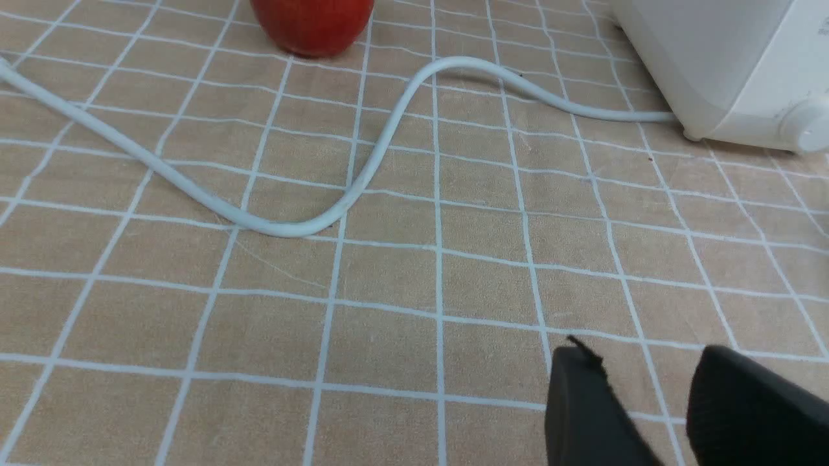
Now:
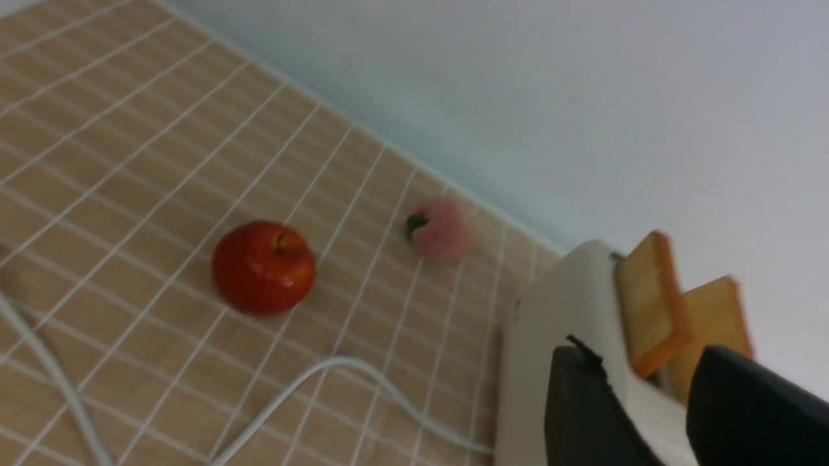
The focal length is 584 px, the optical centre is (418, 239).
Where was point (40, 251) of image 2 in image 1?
[52, 51]
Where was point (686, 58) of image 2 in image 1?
out of view
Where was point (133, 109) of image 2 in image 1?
out of view
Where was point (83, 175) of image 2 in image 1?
out of view
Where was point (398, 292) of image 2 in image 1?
[475, 15]
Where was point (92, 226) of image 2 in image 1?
[99, 21]
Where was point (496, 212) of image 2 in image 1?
out of view
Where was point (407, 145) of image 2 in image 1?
out of view
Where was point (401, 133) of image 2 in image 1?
out of view
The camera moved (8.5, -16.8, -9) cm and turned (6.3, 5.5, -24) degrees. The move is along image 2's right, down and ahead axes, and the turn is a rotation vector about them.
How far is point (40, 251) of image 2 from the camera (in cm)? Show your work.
Match in image 1: (52, 51)
Lens distortion: small
With the camera's turn undone = (52, 51) rotated by (-6.3, -5.5, 24) degrees = (88, -35)
Disparity in y = -35 - 251 = -286 px
Pixels from centre = -35 - 239 = -274 px
Depth = (focal length * move down - pixels from centre * move ahead) / disparity = (584 * (-16.8) - (-274) * (-9)) / (-286) = (-9811.2 - 2466) / (-286) = -12277.2 / (-286) = 42.9 cm
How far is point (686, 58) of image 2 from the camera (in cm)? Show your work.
Match in image 1: out of view, so can't triangulate
Depth ≈ 61.3 cm
